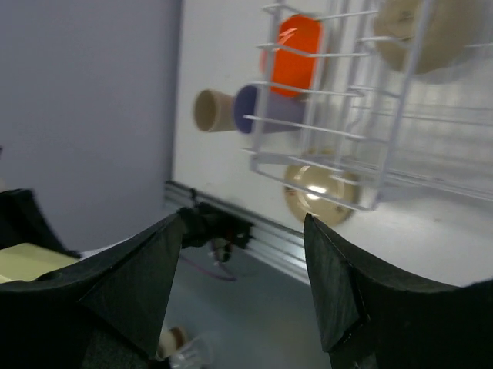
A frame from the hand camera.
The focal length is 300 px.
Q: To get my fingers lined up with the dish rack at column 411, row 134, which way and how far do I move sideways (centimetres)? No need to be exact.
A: 24 cm to the right
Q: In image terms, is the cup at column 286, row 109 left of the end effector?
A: no
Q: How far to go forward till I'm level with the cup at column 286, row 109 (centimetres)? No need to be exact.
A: 38 cm
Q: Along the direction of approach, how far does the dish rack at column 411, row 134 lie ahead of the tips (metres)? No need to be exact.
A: 0.27 m
